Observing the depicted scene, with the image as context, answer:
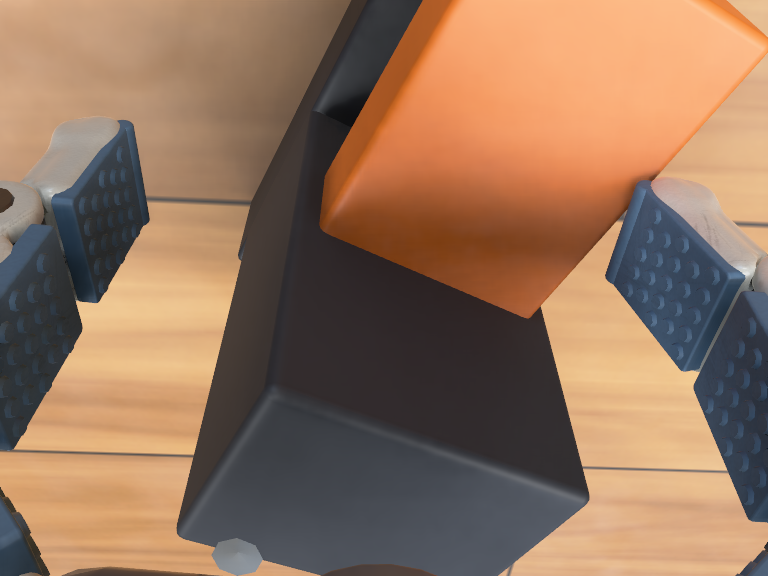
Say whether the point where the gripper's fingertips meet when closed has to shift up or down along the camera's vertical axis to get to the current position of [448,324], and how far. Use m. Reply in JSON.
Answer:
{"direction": "down", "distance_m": 0.024}

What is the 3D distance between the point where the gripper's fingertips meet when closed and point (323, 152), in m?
0.029

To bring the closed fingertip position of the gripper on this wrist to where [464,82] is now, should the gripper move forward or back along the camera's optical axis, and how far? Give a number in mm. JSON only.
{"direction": "back", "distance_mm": 20}

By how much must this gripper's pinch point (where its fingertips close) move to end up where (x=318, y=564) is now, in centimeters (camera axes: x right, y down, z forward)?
(-1.5, 6.8, -0.5)

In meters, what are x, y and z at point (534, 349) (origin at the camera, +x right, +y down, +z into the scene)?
(0.031, 0.012, 0.146)

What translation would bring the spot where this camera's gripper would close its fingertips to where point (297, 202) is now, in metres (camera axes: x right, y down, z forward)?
(-0.020, 0.000, 0.004)

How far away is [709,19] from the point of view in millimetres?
112

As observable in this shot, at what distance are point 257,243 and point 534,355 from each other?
0.233 ft

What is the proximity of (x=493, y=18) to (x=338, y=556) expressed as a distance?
0.097 m

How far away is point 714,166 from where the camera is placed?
8.54 inches

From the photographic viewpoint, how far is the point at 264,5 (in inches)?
7.32

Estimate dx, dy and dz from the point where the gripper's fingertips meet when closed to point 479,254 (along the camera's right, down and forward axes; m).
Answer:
(0.016, 0.010, 0.003)

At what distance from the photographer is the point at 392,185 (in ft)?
0.431

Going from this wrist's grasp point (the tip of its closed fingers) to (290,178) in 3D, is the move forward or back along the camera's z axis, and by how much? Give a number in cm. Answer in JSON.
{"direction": "forward", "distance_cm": 2.3}

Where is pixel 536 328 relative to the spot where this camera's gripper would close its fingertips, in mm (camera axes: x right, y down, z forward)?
(30, 25, 13)

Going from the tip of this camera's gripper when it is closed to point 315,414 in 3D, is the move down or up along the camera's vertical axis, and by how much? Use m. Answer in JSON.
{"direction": "down", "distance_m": 0.036}

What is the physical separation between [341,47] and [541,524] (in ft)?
0.368

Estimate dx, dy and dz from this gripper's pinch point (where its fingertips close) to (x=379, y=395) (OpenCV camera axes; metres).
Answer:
(-0.003, 0.034, -0.025)

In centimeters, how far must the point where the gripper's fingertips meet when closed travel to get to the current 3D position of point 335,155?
2.9

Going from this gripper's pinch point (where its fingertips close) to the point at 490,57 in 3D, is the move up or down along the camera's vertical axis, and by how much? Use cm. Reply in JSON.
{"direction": "up", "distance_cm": 2.0}
